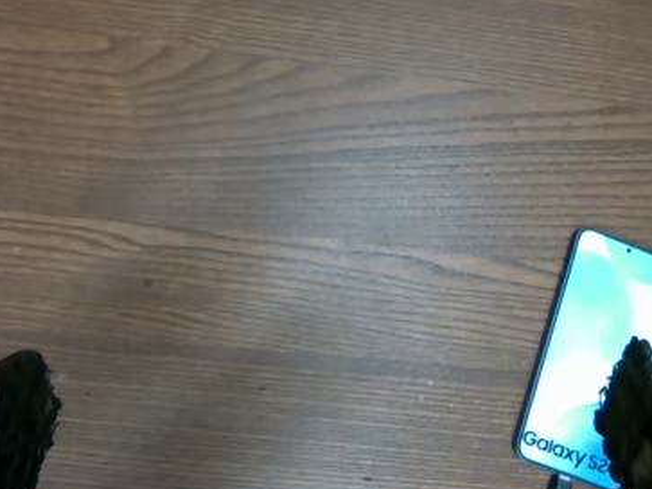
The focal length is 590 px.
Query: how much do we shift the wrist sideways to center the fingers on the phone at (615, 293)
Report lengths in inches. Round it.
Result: It's 7 in right.
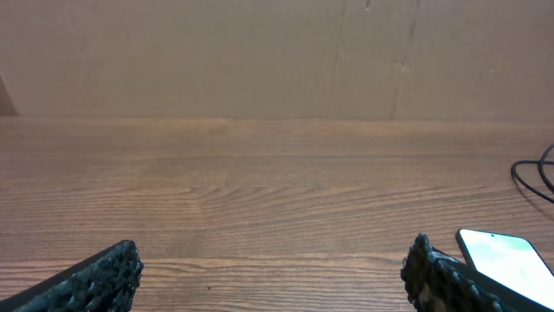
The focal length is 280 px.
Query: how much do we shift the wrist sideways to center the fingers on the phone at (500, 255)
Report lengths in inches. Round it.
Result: It's 10 in right.
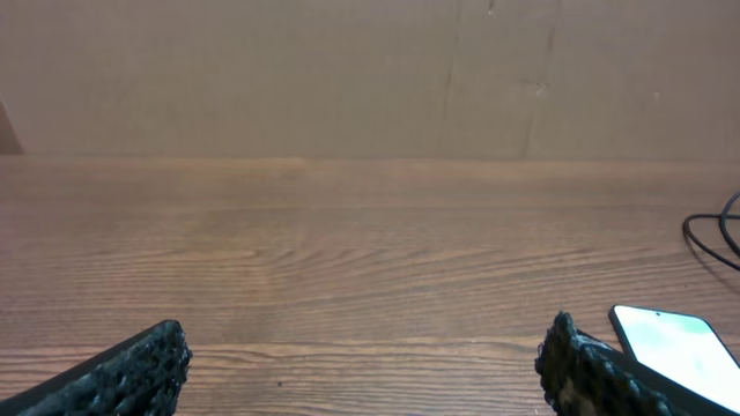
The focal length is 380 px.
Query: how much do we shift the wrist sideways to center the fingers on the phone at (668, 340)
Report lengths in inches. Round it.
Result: It's 10 in right.
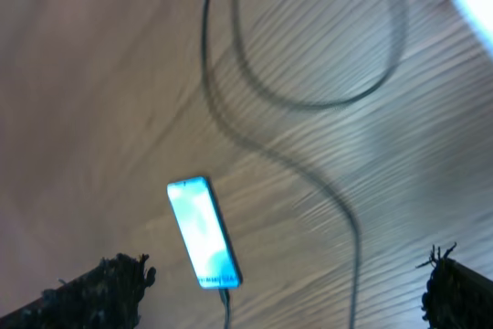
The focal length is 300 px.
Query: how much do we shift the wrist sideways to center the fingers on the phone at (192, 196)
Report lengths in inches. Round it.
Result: It's 5 in left.
